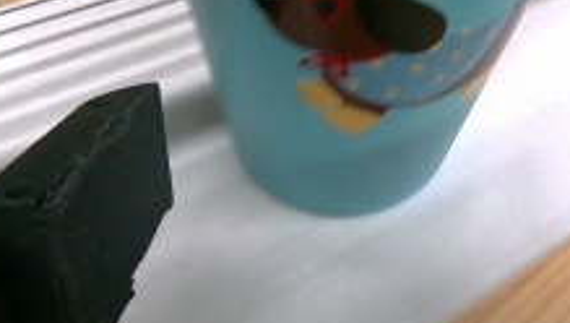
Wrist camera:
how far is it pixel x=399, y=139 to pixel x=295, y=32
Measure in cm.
3.9 centimeters.
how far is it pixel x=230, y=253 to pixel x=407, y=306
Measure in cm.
4.6 centimeters.
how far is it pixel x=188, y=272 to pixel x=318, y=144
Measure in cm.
4.8 centimeters.
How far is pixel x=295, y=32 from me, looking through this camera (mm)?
94 millimeters.
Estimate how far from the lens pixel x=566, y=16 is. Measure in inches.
7.7 inches.
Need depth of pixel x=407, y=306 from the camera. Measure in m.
0.138 meters.
